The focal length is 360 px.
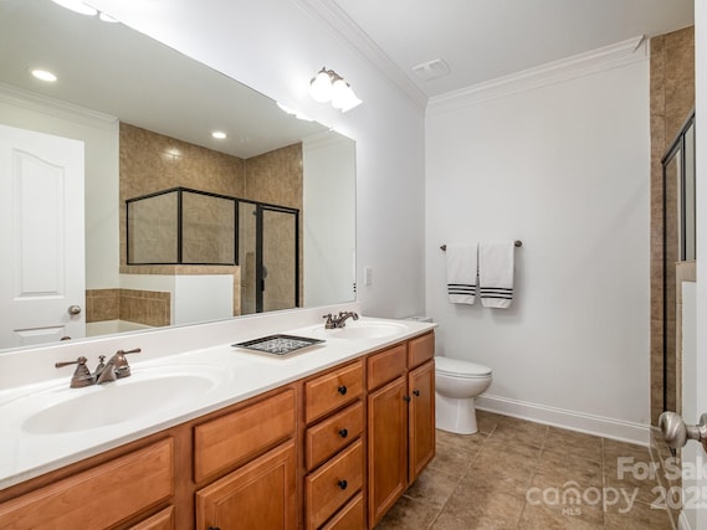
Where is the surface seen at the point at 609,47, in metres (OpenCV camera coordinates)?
(1.68, -1.43, 2.40)

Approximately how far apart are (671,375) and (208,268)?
2.68 meters

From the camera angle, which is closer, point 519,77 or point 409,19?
point 409,19

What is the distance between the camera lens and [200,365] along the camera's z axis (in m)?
1.17

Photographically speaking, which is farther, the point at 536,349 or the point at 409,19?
the point at 536,349

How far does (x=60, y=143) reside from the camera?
3.55ft

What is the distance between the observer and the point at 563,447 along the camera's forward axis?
2311mm

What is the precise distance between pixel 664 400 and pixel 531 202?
1514mm

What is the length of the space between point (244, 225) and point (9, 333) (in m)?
0.89

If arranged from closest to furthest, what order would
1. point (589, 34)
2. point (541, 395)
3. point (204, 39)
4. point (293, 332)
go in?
point (204, 39) < point (293, 332) < point (589, 34) < point (541, 395)

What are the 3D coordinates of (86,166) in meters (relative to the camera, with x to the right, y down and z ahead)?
(-0.86, -0.31, 1.14)

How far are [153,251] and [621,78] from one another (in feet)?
9.82

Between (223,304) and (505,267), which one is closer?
(223,304)

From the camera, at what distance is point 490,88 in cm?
284

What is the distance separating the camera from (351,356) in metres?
1.33

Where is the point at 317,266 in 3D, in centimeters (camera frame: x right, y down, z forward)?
(-21, 1, 206)

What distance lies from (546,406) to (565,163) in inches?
69.6

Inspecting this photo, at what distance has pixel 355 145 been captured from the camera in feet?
7.50

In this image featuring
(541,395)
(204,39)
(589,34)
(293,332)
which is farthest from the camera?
(541,395)

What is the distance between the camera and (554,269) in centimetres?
263

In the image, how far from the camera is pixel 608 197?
8.06ft

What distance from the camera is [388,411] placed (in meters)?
1.56

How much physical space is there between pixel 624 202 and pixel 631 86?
76 cm
